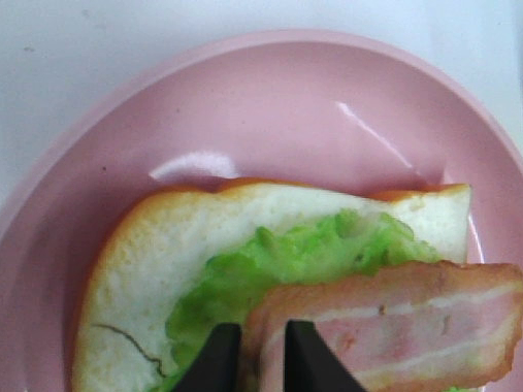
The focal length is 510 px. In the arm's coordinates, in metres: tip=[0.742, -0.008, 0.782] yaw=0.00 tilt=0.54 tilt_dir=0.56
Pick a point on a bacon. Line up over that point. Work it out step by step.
Bacon: at (418, 329)
Where the gripper would land: (191, 311)
Error right in the picture: about 0.062 m
Error up in the picture: about -0.003 m
Picture right, in the arm's axes = (cos(yaw), sin(yaw)) = (cos(0.00), sin(0.00)) = (1.000, 0.000)
Picture up, in the arm's axes = (-sin(yaw), cos(yaw)) = (0.000, 1.000)
Move = error right * picture right + error up * picture up = 0.062 * (1.000, 0.000) + (-0.003) * (0.000, 1.000) = (0.062, -0.003) m
Target = tip + move = (0.742, -0.008) + (0.062, -0.003) = (0.804, -0.011) m
Distance to move = sqrt(0.062^2 + (-0.003)^2) = 0.062 m
Lined up before the move (within 0.02 m)? 0.062 >= 0.02, so no
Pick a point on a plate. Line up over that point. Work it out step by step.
Plate: at (335, 110)
Where the gripper would land: (191, 311)
Error right in the picture: about 0.048 m
Error up in the picture: about 0.066 m
Picture right, in the arm's axes = (cos(yaw), sin(yaw)) = (cos(0.00), sin(0.00)) = (1.000, 0.000)
Picture up, in the arm's axes = (-sin(yaw), cos(yaw)) = (0.000, 1.000)
Move = error right * picture right + error up * picture up = 0.048 * (1.000, 0.000) + 0.066 * (0.000, 1.000) = (0.048, 0.066) m
Target = tip + move = (0.742, -0.008) + (0.048, 0.066) = (0.790, 0.058) m
Distance to move = sqrt(0.048^2 + 0.066^2) = 0.082 m
Lined up before the move (within 0.02 m)? 0.082 >= 0.02, so no
